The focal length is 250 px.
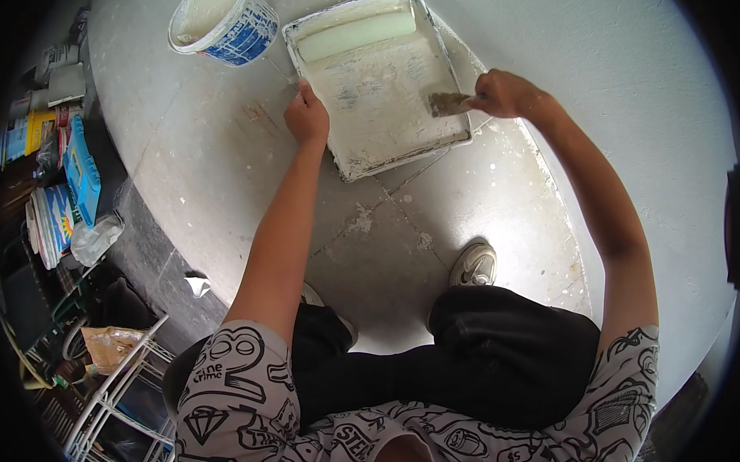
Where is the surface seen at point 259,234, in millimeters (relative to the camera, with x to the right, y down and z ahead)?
(-146, 5, 304)

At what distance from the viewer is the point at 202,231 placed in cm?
58.5

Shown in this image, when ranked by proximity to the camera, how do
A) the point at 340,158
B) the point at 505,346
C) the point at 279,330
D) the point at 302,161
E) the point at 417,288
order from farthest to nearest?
the point at 417,288
the point at 340,158
the point at 302,161
the point at 279,330
the point at 505,346

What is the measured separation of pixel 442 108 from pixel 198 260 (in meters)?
0.765

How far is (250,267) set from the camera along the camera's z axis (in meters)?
0.280

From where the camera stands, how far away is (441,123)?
445 mm

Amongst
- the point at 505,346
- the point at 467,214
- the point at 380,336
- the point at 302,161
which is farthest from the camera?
the point at 380,336

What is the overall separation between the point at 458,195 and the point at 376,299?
0.334 metres

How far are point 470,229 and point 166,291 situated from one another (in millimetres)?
1067

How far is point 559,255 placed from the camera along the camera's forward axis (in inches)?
22.32

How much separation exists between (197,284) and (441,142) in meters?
0.813

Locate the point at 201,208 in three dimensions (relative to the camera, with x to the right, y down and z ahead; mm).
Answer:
(-460, -59, 557)

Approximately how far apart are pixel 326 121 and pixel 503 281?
1.926 feet

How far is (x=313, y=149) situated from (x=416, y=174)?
22.7 centimetres

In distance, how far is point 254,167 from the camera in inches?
20.26

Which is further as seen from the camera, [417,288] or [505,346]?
[417,288]

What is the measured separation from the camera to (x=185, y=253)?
2.027ft

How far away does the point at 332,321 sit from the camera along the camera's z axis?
0.557 metres

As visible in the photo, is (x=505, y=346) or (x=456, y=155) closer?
(x=505, y=346)

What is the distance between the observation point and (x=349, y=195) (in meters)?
0.528

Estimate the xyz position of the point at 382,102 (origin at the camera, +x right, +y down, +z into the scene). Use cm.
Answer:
(2.5, -25.2, 43.9)

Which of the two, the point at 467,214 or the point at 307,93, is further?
the point at 467,214

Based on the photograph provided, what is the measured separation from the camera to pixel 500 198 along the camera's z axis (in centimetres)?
51.8
